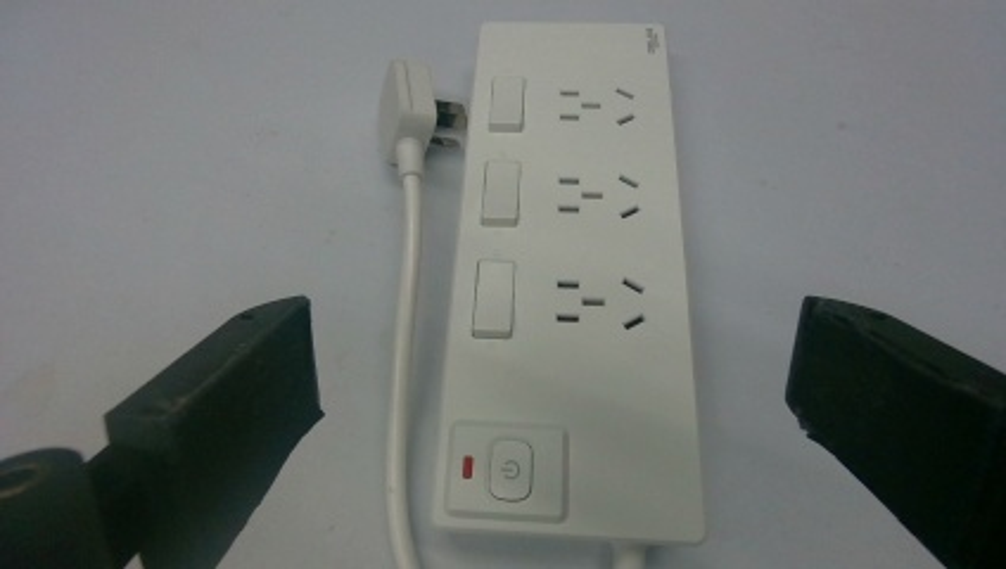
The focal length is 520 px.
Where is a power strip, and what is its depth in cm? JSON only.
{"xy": [568, 456], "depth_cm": 16.5}
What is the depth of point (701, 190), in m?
0.227
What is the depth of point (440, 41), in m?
0.267
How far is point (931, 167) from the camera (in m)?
0.226
